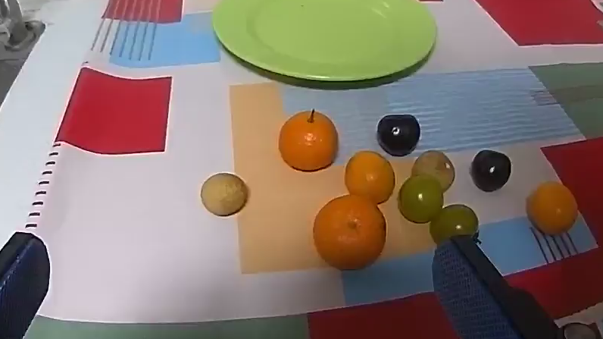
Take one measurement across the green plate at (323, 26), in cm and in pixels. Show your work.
Physical size ≈ 21.7 cm
Edge pixels: (213, 26), (435, 26)
Apparent size = 435 - 213 = 222 px
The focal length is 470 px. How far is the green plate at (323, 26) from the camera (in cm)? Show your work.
Distance from the camera = focal length · physical size / apparent size = 470 · 21.7 / 222 = 45.9 cm
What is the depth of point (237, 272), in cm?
25.2
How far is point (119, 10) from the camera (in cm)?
49.8
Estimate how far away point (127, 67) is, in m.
0.419
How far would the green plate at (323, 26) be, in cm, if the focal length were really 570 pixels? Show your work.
Distance from the camera = focal length · physical size / apparent size = 570 · 21.7 / 222 = 55.7 cm
